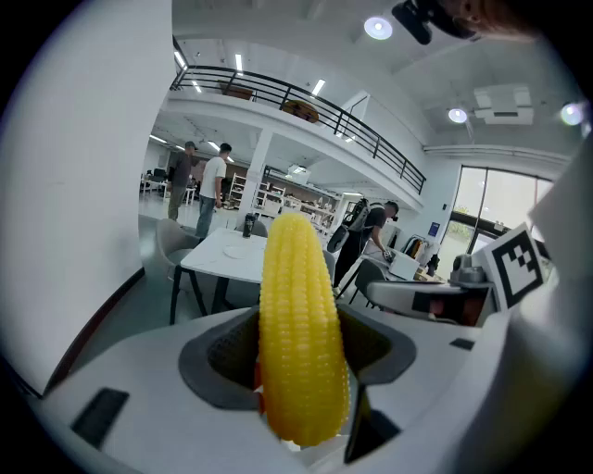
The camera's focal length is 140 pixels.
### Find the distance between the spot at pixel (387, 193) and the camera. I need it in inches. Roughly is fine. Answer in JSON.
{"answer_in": 153}

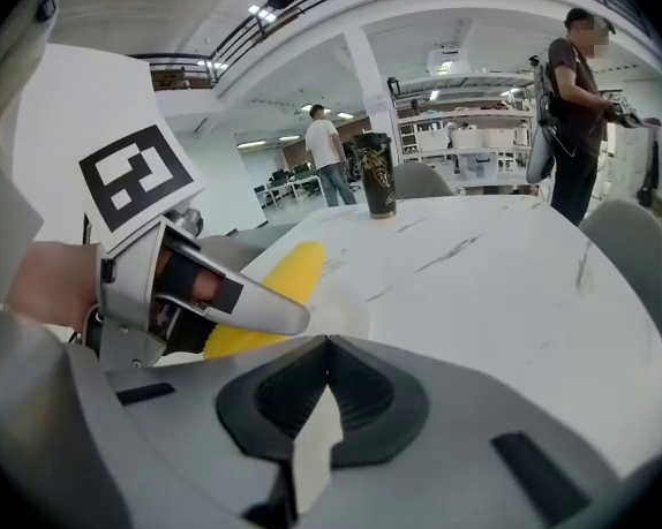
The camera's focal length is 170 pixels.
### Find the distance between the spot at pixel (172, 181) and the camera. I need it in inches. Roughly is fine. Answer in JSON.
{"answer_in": 3}

